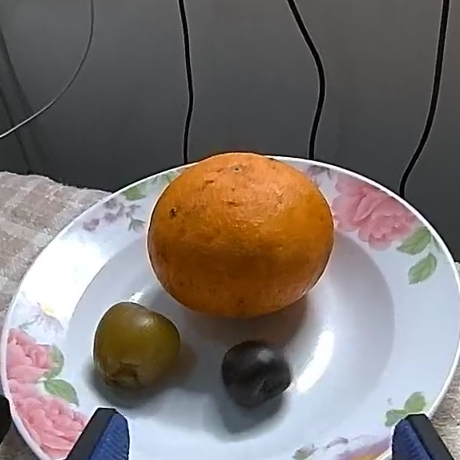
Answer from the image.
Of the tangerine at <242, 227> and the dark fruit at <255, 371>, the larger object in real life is the tangerine.
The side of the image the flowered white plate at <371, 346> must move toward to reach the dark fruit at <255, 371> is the left.
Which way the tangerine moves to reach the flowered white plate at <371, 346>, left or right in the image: right.
